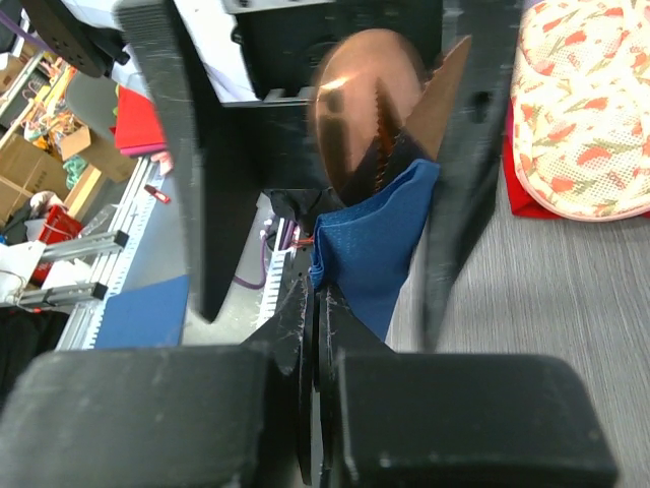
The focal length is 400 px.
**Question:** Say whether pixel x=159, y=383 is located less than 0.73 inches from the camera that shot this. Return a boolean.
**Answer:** false

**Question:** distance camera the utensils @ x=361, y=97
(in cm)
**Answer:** Estimated at 12.0 centimeters.

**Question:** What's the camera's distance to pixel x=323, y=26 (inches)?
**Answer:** 6.0 inches, roughly.

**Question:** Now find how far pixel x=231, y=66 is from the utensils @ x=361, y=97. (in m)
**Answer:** Approximately 0.200 meters.

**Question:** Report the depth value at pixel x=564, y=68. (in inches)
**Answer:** 17.6 inches, roughly.

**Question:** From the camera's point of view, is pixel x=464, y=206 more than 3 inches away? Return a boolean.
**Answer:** true

